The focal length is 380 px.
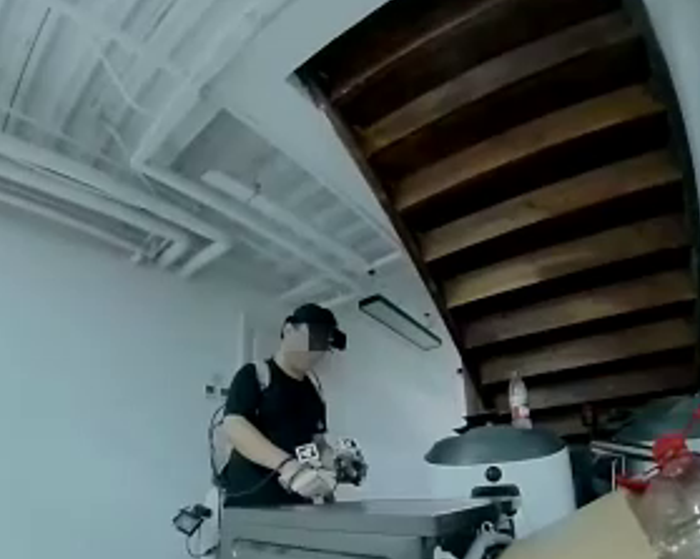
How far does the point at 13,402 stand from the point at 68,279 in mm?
710

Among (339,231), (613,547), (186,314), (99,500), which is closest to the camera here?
(613,547)

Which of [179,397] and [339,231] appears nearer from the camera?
[179,397]

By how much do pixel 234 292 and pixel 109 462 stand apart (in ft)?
4.624

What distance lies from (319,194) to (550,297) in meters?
1.406

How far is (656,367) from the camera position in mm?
1793

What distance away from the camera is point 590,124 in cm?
135.6

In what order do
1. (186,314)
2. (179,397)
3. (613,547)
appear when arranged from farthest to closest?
(186,314)
(179,397)
(613,547)

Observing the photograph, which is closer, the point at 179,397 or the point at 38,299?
the point at 38,299

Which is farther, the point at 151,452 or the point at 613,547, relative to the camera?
the point at 151,452

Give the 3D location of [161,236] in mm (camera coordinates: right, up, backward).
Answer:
(-1078, 295, -2140)

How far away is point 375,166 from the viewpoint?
1.728m

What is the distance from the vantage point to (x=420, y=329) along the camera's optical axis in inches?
131.46

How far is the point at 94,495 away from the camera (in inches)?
54.27

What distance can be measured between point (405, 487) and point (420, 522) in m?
3.301

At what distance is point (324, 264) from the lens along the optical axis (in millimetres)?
2501

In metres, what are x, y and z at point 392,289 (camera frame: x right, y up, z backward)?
(0.368, -0.080, -3.360)

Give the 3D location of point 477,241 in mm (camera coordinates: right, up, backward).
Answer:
(558, 179, -1714)

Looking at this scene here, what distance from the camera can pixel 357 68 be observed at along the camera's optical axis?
154.7 centimetres

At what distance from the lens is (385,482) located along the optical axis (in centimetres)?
307.5

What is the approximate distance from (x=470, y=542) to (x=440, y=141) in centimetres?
149.9

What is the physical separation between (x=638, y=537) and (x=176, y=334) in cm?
228.2

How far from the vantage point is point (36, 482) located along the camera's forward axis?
1.209m
